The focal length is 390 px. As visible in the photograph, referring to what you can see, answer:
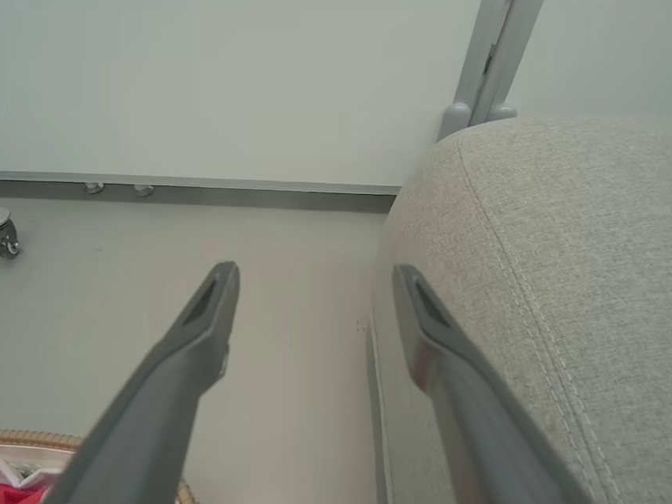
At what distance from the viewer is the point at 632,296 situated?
199 mm

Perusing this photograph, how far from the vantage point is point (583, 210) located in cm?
24.4

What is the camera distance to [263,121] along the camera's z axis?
0.608 m

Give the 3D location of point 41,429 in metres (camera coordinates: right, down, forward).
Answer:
(-0.362, 0.220, 0.441)

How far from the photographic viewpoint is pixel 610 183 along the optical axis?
0.257 metres

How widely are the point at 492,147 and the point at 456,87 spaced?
31.8 centimetres

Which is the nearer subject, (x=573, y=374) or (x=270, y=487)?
(x=573, y=374)

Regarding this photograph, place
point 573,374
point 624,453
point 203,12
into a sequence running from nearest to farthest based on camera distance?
point 624,453
point 573,374
point 203,12

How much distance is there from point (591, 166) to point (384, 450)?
275 mm

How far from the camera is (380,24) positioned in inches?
20.34

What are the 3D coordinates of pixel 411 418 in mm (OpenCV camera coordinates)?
(52, 115, 276)

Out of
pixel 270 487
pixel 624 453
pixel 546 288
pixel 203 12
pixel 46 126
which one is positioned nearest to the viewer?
pixel 624 453

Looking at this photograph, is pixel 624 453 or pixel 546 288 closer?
pixel 624 453

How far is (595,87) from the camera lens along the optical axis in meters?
0.588

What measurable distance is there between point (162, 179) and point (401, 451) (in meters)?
0.603

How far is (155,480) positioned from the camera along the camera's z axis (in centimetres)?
6.0

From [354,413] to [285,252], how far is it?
296 mm

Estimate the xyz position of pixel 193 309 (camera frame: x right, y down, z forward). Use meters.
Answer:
(-0.033, 0.014, 0.088)

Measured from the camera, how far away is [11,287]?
574mm

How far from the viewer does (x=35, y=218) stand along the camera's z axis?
68.4cm

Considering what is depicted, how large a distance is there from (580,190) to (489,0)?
0.383 metres

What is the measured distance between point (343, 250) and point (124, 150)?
0.422 m

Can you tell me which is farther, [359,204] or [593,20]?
[359,204]
